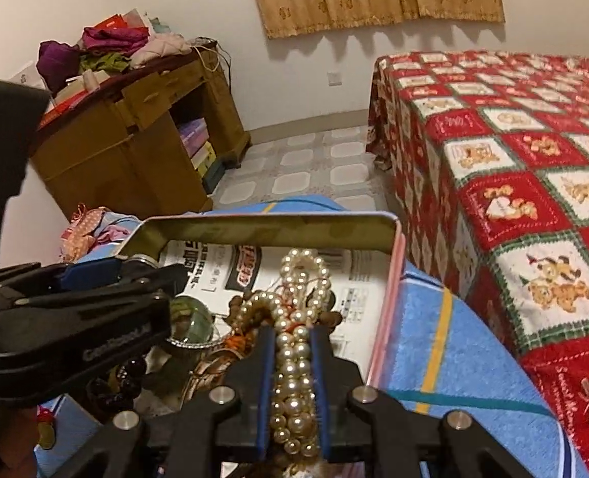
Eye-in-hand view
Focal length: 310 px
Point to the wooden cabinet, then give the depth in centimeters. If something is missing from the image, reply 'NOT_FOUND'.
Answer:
(135, 148), 96 cm
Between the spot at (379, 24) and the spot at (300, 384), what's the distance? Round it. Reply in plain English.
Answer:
Roughly 196 cm.
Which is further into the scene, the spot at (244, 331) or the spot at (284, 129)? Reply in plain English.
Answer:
Farther: the spot at (284, 129)
